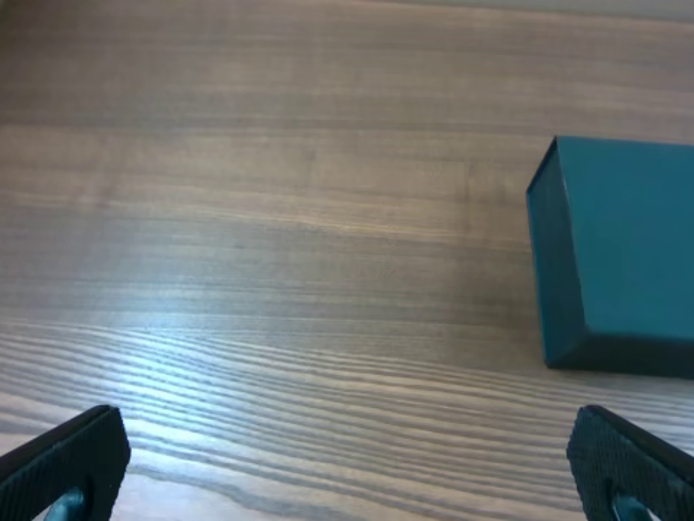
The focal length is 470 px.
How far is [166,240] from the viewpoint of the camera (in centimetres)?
44.7

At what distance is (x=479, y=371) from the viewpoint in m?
0.382

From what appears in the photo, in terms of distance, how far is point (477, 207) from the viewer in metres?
0.462

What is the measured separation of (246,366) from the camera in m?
0.386

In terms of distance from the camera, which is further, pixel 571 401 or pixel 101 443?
pixel 571 401

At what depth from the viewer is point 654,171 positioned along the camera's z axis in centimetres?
37.8

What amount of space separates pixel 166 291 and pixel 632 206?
0.394 meters

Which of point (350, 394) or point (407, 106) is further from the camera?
point (407, 106)

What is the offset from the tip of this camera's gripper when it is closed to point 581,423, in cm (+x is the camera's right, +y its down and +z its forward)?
(4.7, -0.2, -0.3)

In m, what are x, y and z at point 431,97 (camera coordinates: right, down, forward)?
(0.097, -0.187, 0.539)

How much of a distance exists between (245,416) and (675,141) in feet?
1.719

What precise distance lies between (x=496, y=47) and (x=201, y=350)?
49.8 centimetres

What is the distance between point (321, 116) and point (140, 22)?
11.77 inches

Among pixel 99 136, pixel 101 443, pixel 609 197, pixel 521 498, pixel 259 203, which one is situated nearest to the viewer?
pixel 101 443

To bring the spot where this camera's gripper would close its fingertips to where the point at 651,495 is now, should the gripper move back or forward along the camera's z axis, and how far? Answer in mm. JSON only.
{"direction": "back", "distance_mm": 24}

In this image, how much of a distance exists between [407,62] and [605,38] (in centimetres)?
26.0

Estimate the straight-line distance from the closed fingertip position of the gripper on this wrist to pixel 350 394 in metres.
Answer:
0.289

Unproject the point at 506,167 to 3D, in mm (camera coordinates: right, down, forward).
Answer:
(166, -97, 487)

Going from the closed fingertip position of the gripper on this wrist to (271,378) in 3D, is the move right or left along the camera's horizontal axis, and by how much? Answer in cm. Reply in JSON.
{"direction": "left", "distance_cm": 6.1}

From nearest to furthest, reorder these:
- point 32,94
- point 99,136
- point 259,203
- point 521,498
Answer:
point 521,498
point 259,203
point 99,136
point 32,94

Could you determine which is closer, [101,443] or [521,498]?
[101,443]

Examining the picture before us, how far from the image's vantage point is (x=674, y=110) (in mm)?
526

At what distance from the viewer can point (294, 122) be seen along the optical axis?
1.711 feet

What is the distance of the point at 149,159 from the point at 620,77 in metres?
0.551

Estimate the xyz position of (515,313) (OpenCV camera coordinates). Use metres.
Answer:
(0.147, 0.046, 0.407)

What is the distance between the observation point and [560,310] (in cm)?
36.2

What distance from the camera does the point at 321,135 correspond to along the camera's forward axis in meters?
0.511
